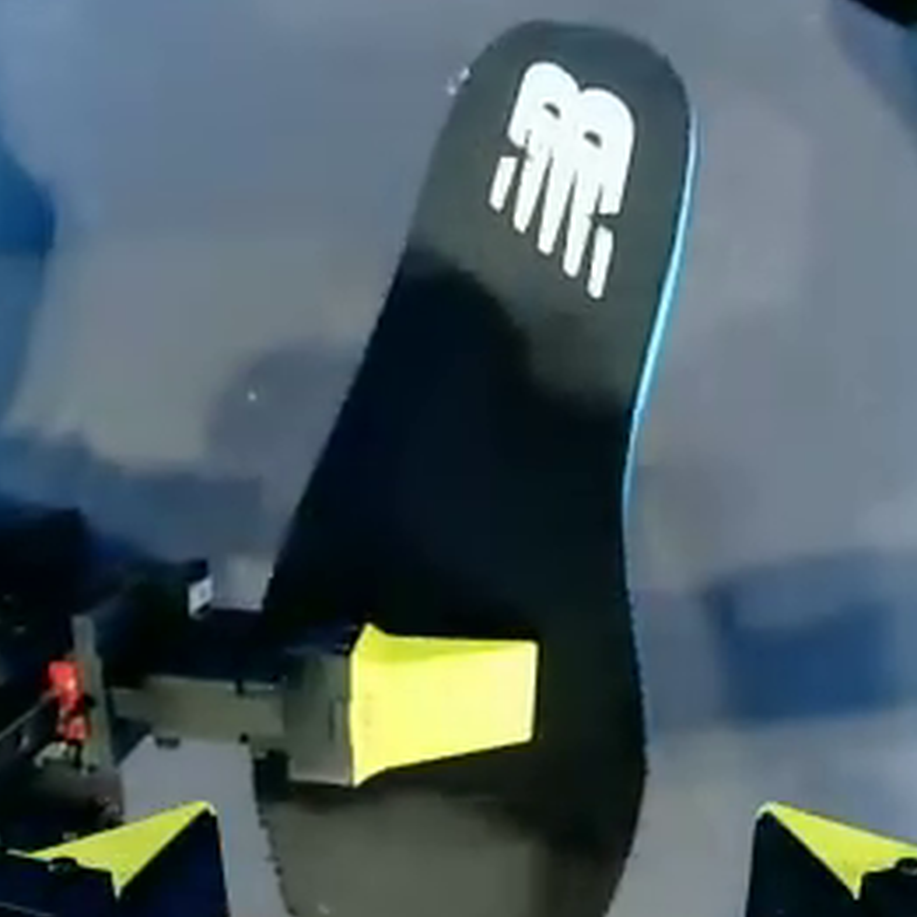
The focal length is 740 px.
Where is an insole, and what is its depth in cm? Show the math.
Location: (446, 887)
Opposite edges: (298, 513), (619, 539)
Apparent size = √((619 − 298)² + (539 − 513)²) = 322 px
Actual size ≈ 6.6 cm
Distance = focal length × actual size / apparent size = 740 × 6.6 / 322 = 15.2 cm
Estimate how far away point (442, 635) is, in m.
0.151
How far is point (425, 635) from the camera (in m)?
0.151
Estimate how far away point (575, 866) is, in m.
0.158
